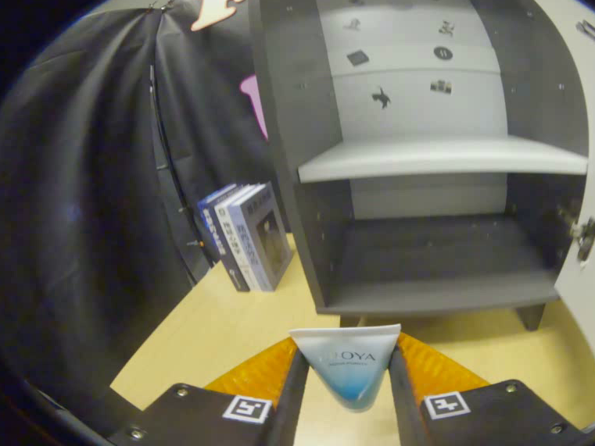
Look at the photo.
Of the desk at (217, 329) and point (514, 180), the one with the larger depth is the desk at (217, 329).
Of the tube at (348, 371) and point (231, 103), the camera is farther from point (231, 103).
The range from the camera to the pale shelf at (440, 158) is 21 centimetres.
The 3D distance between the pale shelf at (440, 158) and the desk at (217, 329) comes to 56 centimetres.
